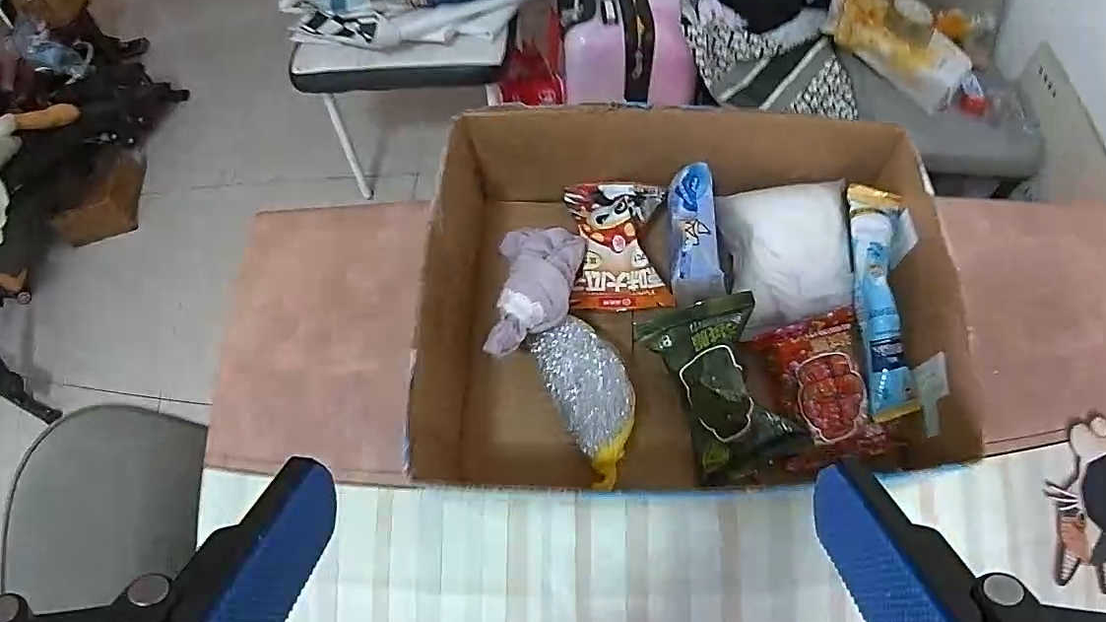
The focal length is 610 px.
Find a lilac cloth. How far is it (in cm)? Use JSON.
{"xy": [534, 278], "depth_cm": 38.3}
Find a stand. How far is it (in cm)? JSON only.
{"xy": [404, 64], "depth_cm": 99.6}
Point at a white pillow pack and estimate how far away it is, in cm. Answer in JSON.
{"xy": [785, 248], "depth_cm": 40.7}
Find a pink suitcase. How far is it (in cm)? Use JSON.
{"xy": [637, 32], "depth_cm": 92.9}
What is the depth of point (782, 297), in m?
0.406
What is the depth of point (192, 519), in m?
0.409
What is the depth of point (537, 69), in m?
1.260
